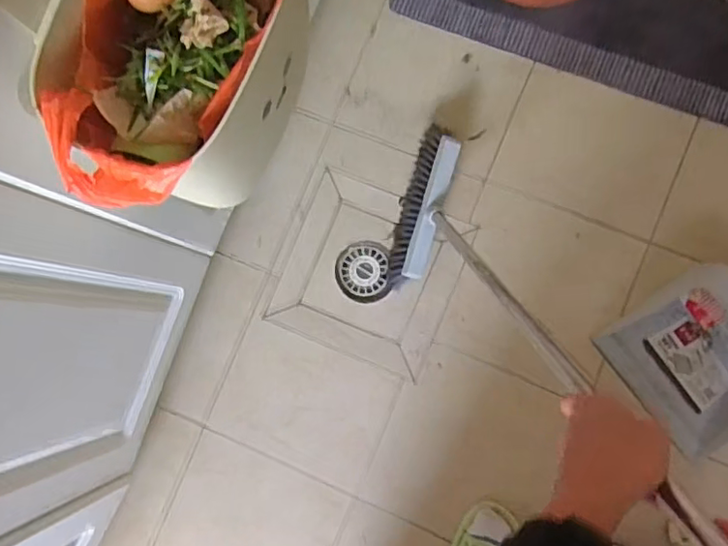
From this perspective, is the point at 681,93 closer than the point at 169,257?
No

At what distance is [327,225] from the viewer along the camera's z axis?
1.047 metres

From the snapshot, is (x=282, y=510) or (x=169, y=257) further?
(x=282, y=510)

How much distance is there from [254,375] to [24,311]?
497mm

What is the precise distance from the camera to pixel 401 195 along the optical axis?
3.372 ft

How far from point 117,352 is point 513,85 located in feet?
2.514

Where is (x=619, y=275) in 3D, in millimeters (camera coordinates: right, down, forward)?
(425, 4, 977)

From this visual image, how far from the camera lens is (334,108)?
104.3 cm

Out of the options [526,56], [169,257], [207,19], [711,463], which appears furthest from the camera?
[526,56]

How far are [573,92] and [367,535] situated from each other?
830mm

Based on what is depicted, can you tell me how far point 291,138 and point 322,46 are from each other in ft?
0.571

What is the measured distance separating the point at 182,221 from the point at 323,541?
1.908 feet

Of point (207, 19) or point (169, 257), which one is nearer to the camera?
point (207, 19)

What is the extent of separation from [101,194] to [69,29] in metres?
0.133

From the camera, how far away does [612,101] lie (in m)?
0.999

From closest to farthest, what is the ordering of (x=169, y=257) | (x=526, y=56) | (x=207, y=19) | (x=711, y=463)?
1. (x=207, y=19)
2. (x=169, y=257)
3. (x=711, y=463)
4. (x=526, y=56)

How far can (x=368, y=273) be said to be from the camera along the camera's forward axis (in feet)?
3.414

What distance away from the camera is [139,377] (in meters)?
0.865

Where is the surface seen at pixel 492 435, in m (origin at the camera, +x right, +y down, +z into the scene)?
(0.212, 0.268, 0.970)

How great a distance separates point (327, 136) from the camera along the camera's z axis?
3.426 ft

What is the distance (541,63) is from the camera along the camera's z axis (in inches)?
39.86

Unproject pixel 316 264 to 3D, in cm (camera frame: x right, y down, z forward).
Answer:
(-8.6, -1.5, 104.9)

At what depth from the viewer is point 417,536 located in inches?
38.36
